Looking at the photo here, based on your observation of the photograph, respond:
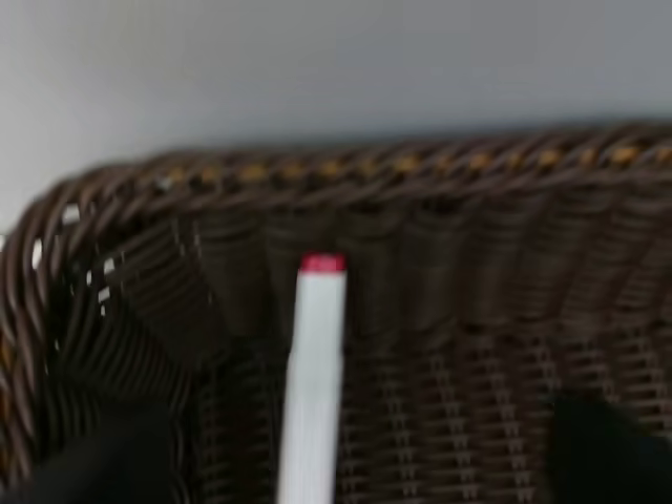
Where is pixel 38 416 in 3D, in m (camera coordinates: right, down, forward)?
(-0.096, 0.051, 0.204)

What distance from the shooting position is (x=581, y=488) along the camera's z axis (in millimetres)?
103

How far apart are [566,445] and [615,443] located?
1.3cm

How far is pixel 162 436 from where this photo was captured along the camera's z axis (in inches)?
4.29

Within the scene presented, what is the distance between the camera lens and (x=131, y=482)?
0.317 feet

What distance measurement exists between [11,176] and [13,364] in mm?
70

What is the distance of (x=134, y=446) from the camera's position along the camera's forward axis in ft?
0.323

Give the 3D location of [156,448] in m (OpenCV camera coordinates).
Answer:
(-0.031, 0.032, 0.107)

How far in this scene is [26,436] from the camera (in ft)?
0.661

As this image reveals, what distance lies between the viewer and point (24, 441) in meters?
0.200

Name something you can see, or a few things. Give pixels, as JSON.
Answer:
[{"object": "dark brown basket", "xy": [473, 316]}, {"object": "white marker", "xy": [314, 379]}]

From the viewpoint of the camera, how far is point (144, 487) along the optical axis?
10.2 cm

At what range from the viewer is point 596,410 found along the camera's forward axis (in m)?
0.106

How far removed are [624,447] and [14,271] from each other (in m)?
0.191

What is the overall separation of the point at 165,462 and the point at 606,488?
0.071 m
